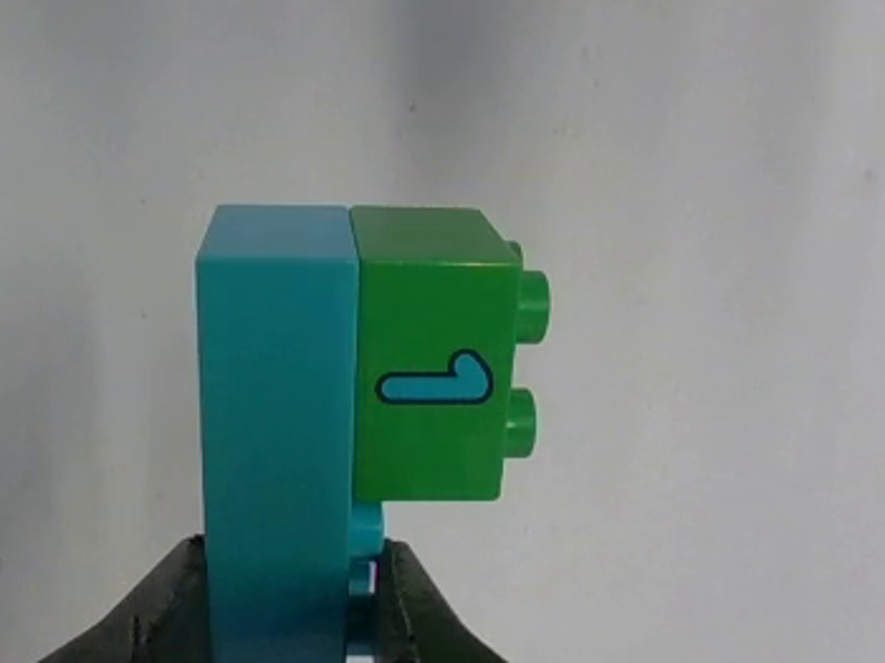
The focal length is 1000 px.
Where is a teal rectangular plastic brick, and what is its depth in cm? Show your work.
Position in the image: (276, 266)
Endpoints: (203, 451), (352, 451)
Span in pixels = 352 - 203 = 149 px
Real span ≈ 1.8 cm
Depth = focal length × real span / span in pixels = 1000 × 1.8 / 149 = 12.1 cm
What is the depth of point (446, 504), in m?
0.33
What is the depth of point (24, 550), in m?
0.26
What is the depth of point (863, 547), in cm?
48.4
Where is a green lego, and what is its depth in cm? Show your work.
Position in the image: (451, 302)
Endpoints: (359, 355), (515, 354)
Span in pixels = √((515 - 359)² + (355 - 354)²) = 156 px
Real span ≈ 1.9 cm
Depth = focal length × real span / span in pixels = 1000 × 1.9 / 156 = 12.2 cm
